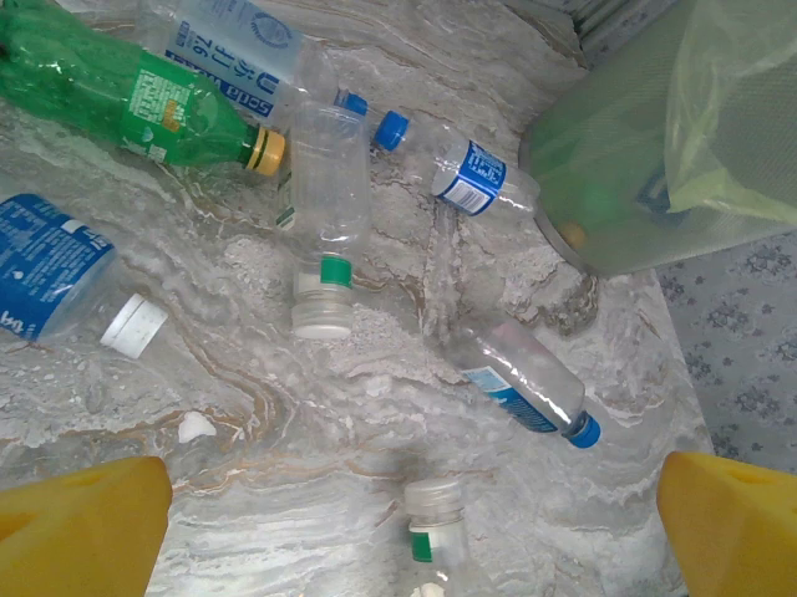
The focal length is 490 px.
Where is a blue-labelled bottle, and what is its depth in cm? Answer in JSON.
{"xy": [50, 268], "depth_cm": 22.5}
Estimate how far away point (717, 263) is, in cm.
65.4
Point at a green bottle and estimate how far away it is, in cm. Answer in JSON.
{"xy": [125, 87], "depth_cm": 27.0}
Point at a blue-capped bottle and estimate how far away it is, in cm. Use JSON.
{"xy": [523, 379], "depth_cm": 38.4}
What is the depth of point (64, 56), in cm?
26.0
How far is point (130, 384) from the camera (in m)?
0.285
